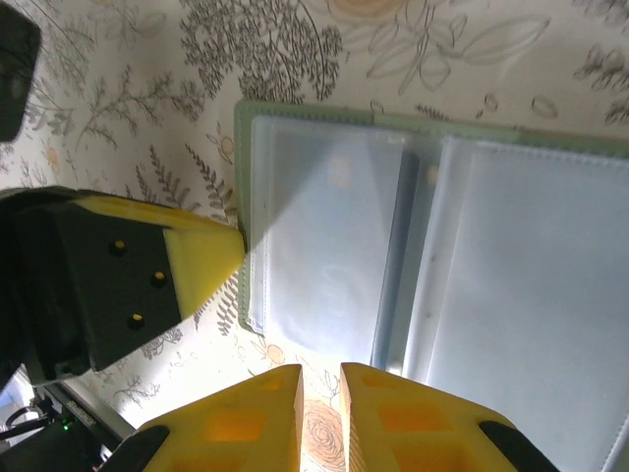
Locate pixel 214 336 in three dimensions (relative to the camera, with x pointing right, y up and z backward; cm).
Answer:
(-5.7, -5.6, -21.1)

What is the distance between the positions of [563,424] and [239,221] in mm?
138

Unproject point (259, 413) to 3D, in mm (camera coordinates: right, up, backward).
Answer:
(-10, -32, -70)

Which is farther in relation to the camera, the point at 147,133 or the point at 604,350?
the point at 147,133

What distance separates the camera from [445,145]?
0.356 feet

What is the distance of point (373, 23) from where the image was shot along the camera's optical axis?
11.8cm

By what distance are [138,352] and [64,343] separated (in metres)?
0.148

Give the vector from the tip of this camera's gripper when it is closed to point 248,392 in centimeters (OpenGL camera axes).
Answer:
(-1.5, 0.5, 1.8)

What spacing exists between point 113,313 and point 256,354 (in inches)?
3.20

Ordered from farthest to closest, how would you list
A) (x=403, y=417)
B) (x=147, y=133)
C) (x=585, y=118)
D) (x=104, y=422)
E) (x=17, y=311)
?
(x=104, y=422), (x=147, y=133), (x=17, y=311), (x=585, y=118), (x=403, y=417)

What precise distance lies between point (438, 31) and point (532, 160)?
45mm

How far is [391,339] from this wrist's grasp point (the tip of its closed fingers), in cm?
5.0

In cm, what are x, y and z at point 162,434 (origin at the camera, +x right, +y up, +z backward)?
(-2.5, -3.2, -6.1)

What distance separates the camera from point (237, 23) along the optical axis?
0.147 metres

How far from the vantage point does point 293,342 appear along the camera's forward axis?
0.171 meters

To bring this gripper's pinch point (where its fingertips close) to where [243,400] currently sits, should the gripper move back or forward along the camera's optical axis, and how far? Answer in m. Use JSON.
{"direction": "back", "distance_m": 0.021}

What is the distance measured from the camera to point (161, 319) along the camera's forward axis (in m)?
0.139

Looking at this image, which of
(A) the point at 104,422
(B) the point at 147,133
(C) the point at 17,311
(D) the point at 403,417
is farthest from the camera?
(A) the point at 104,422

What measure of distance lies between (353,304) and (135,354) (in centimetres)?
20.8

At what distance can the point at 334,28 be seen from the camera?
0.410 ft

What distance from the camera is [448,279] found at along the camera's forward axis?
4.67 inches

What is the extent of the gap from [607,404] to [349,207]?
93 millimetres

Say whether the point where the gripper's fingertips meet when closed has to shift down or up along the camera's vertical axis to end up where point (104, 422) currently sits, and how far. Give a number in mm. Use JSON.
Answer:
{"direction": "down", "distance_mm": 138}

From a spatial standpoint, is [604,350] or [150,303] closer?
[604,350]

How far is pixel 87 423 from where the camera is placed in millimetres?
361

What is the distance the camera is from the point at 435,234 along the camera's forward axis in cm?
11.7

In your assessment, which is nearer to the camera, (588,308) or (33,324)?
(588,308)
